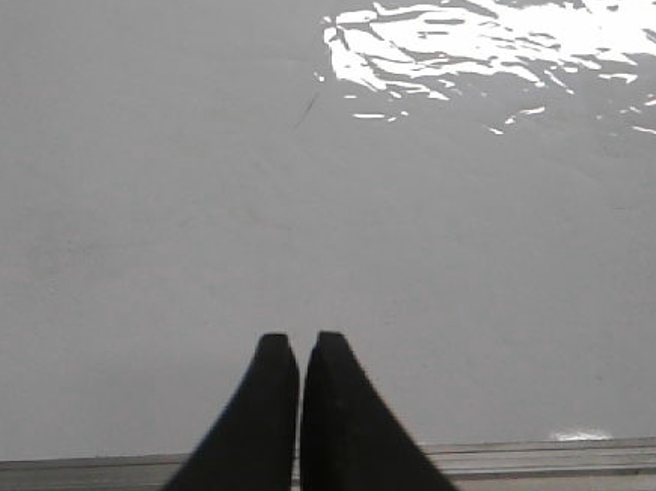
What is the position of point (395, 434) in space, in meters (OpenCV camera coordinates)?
(0.008, 0.021, 0.087)

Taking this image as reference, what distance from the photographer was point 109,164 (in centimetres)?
28.1

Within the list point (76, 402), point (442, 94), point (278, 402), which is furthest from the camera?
point (442, 94)

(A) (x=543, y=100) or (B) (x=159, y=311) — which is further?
(A) (x=543, y=100)

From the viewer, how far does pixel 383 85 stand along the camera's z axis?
0.293 metres

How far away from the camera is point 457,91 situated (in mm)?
294

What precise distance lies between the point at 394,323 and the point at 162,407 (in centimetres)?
8.8

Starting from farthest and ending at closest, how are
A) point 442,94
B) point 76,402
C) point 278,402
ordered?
point 442,94 → point 76,402 → point 278,402

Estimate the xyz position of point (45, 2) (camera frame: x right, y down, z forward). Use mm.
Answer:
(-115, -99, 293)

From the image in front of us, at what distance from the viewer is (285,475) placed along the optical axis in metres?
0.079

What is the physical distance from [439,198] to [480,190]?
0.016 metres

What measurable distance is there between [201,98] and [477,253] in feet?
0.401

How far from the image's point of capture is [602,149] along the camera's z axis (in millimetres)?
291

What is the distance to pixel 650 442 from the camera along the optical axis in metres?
0.275

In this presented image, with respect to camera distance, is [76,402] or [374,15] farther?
[374,15]

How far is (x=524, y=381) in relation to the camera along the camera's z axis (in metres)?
0.278

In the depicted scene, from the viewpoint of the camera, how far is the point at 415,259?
0.281 metres

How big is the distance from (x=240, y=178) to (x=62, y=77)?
0.082 meters

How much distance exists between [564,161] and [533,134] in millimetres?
16

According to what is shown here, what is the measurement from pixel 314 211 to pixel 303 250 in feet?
0.051

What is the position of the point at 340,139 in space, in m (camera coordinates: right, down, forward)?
(0.005, -0.041, 0.287)

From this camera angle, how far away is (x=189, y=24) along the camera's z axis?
0.294 meters
